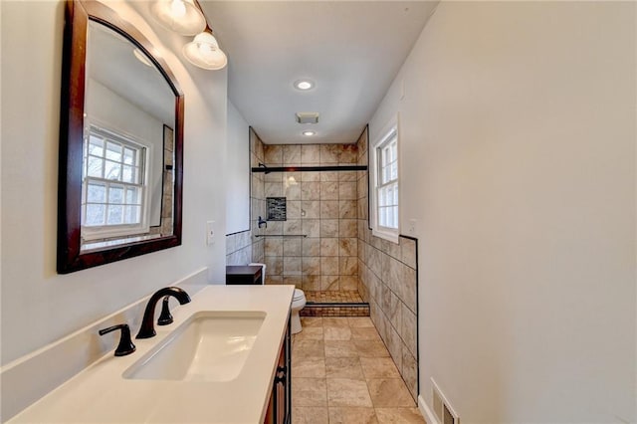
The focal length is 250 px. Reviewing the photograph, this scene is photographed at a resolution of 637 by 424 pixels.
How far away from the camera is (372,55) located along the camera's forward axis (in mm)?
1790

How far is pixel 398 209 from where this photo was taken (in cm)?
204

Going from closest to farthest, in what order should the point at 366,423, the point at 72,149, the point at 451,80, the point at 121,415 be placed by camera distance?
the point at 121,415 → the point at 72,149 → the point at 451,80 → the point at 366,423

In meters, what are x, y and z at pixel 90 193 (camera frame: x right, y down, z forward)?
(-0.65, -0.05, 0.72)

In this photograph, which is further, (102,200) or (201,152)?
(201,152)

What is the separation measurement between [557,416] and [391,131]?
2023mm

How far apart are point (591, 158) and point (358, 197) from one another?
3178 millimetres

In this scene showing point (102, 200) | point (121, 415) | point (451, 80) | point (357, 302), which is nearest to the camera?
point (121, 415)

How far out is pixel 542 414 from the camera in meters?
0.78

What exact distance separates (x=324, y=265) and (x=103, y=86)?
3.50 metres

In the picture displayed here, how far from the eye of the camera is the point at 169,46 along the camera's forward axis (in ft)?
3.80

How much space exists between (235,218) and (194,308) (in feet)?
5.17

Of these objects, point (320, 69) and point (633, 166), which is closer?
point (633, 166)

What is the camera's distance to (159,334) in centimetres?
89

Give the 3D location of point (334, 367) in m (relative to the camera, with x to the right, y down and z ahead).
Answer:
(0.14, 1.32, 2.15)

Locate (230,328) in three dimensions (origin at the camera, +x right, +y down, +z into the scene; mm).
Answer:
(-374, 496, 1074)

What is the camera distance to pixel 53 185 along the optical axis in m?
0.62

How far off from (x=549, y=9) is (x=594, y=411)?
1.09m

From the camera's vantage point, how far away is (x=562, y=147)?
70cm

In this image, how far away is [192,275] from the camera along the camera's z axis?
1298 mm

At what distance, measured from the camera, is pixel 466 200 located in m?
1.16

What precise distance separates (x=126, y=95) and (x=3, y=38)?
1.22 ft

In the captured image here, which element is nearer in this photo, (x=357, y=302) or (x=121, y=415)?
(x=121, y=415)
